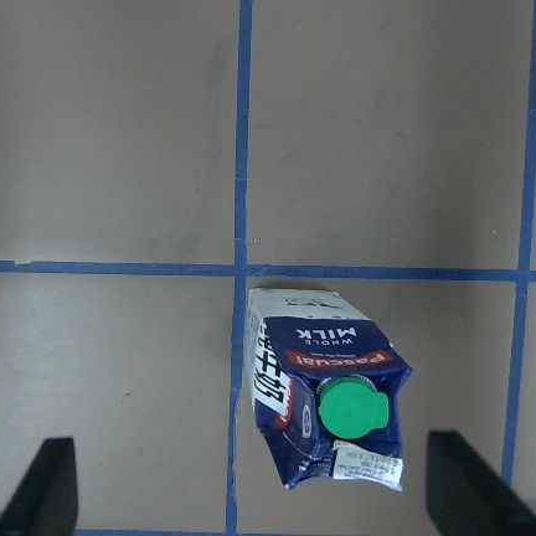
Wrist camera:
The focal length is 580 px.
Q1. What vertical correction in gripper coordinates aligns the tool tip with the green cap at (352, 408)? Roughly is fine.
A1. 0.04 m down

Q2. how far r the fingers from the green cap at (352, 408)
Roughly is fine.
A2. 0.15 m

